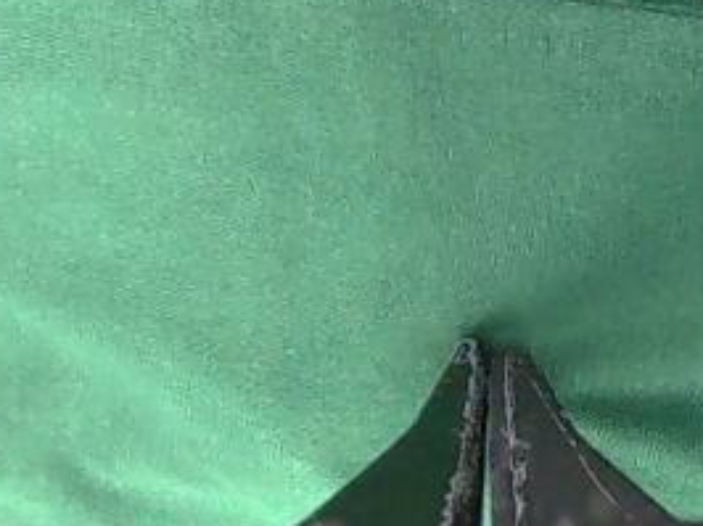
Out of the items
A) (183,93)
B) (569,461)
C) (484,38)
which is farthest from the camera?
(183,93)

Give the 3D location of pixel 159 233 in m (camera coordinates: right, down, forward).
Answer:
(-0.027, -0.004, 0.158)

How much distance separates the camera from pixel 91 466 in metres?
0.193

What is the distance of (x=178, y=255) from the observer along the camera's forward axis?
0.518ft

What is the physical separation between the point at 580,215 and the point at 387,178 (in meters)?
0.026

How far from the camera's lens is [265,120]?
0.464 feet

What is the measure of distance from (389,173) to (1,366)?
0.089 meters

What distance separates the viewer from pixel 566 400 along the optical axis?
0.140m

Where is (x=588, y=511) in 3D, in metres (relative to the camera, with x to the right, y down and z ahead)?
(0.020, 0.021, 0.086)

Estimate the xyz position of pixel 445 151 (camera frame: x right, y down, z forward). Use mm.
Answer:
(12, -14, 131)

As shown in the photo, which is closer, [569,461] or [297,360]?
[569,461]

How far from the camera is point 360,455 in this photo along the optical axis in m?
0.162

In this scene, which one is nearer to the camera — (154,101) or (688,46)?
(688,46)

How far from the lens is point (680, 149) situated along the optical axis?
0.117m

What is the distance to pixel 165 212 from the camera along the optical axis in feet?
0.511

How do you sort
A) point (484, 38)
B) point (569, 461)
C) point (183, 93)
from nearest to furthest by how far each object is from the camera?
point (569, 461) < point (484, 38) < point (183, 93)

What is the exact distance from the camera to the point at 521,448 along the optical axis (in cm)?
10.5

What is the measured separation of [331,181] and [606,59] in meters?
0.042

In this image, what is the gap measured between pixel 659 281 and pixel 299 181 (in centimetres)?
5.0

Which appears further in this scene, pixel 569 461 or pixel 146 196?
pixel 146 196

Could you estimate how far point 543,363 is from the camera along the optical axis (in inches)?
5.46

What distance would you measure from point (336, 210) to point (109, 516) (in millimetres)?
85

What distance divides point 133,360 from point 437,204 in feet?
0.205
